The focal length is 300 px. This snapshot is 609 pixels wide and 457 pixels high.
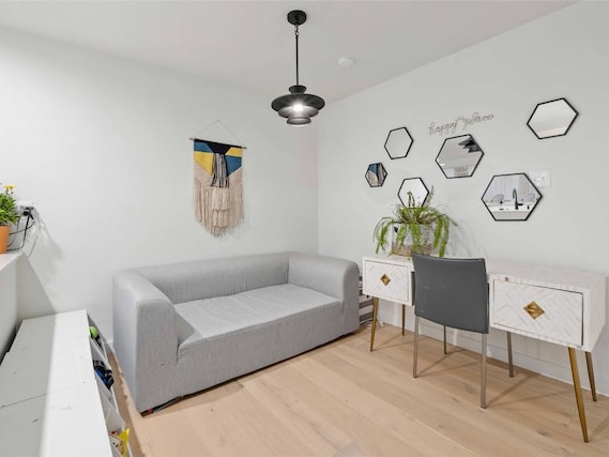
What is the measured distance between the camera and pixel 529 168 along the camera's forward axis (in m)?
2.16

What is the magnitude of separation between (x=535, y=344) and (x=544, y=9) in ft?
7.35

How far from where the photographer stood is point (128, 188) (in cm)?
242

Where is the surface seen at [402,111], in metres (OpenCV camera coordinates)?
(0.93, -1.11, 2.87)

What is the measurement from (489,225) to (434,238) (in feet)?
1.34

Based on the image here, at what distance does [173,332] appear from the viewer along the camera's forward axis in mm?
1749

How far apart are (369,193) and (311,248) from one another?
1034mm

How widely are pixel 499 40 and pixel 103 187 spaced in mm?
3206

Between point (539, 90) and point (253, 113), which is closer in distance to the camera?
point (539, 90)

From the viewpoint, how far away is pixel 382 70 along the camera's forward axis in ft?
8.94

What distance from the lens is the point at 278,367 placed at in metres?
2.21

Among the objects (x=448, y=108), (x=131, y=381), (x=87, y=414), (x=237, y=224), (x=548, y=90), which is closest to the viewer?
(x=87, y=414)

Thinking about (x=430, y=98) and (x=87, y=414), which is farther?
(x=430, y=98)

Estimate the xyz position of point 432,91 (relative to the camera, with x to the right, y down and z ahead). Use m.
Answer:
(1.12, -1.20, 2.64)

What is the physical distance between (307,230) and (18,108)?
2.76 m

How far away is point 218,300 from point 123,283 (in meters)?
0.80

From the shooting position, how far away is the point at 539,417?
1.69 meters

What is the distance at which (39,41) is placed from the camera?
2.05 metres

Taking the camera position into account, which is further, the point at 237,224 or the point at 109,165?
the point at 237,224

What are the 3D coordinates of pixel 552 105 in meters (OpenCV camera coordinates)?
(1.65, -0.82, 2.03)

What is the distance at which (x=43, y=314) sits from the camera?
2088 millimetres

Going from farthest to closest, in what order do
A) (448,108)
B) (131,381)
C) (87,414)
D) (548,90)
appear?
1. (448,108)
2. (548,90)
3. (131,381)
4. (87,414)

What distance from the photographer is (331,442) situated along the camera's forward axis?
150 centimetres
